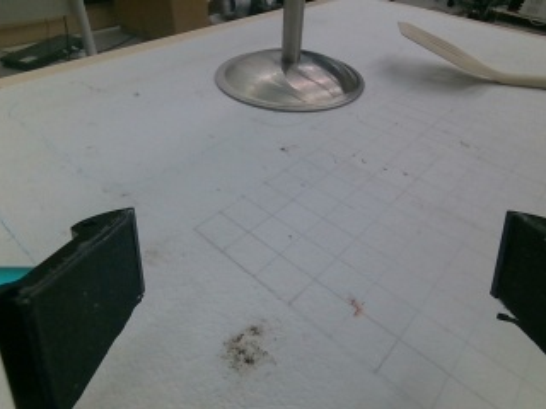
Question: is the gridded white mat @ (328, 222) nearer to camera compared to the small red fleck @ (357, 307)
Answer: no

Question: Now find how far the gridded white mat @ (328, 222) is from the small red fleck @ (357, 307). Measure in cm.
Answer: 5.9 centimetres

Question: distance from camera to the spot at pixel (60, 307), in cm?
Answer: 6.1 centimetres

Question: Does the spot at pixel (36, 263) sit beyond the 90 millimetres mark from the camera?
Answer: yes

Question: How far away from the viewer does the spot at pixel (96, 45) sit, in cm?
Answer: 208.7 centimetres

